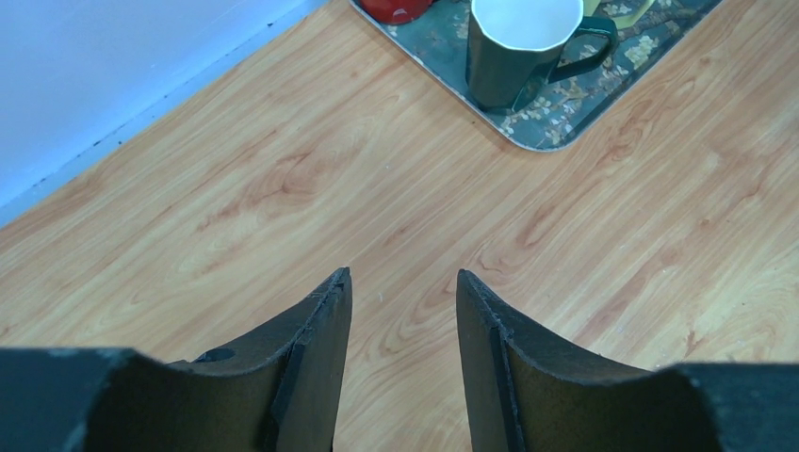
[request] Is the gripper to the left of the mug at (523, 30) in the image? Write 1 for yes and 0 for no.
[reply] 1
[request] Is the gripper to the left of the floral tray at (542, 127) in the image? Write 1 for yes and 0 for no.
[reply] 1
